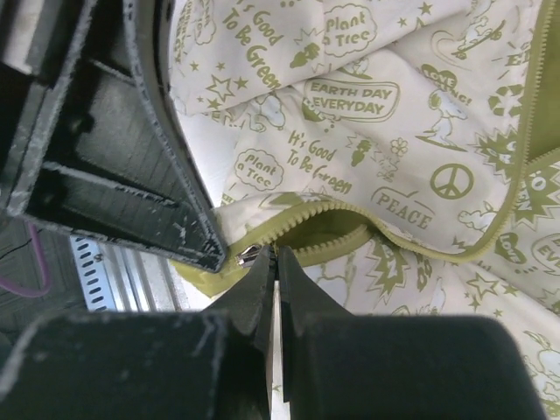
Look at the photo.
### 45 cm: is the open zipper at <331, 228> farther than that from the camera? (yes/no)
No.

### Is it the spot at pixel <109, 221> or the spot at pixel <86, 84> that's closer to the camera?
The spot at pixel <86, 84>.

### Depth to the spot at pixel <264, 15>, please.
~25.7 cm.

